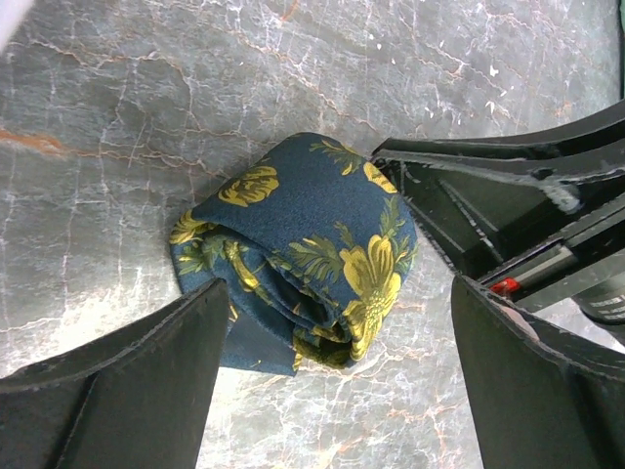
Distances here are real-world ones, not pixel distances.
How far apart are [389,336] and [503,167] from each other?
5.99 inches

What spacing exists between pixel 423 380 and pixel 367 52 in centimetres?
24.2

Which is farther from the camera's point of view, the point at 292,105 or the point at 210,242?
the point at 292,105

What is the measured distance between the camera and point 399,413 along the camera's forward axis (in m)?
0.316

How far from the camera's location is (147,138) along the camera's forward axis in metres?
0.170

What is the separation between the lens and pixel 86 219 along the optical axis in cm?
16.3

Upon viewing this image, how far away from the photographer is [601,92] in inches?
16.60

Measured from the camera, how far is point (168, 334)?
0.100m

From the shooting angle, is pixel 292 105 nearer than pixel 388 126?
Yes

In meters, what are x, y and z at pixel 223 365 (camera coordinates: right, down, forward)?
(-0.043, 0.063, 0.207)

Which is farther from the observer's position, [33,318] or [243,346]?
[243,346]

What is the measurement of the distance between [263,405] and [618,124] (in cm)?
22.0

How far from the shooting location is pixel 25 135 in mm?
147

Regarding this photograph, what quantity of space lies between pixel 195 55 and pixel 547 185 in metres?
0.151

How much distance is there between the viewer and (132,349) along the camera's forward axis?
0.089 m

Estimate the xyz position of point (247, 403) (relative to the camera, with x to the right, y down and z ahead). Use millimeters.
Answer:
(-34, 89, 226)

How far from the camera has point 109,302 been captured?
0.174 metres

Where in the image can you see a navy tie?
(299, 244)
